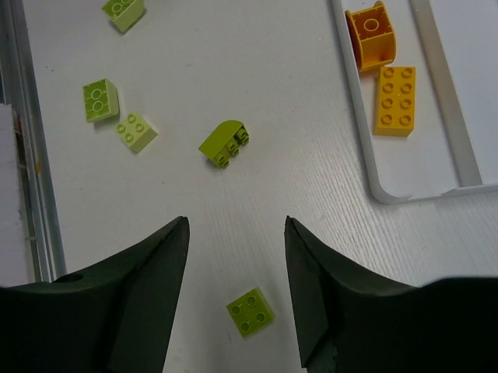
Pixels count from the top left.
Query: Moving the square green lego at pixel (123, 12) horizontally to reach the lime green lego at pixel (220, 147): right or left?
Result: right
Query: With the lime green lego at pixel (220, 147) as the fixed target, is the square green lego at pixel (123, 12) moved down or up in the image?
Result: down
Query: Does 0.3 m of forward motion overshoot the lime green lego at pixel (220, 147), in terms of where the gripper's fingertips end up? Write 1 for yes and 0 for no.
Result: 1
